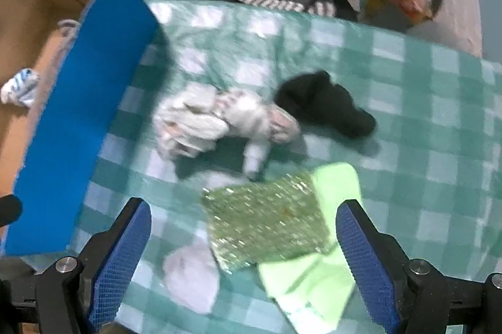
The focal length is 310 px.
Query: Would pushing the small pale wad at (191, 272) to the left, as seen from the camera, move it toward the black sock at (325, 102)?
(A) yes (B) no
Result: (B) no
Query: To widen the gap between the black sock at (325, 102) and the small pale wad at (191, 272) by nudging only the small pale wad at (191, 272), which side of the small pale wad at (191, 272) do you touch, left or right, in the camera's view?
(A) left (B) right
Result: (B) right
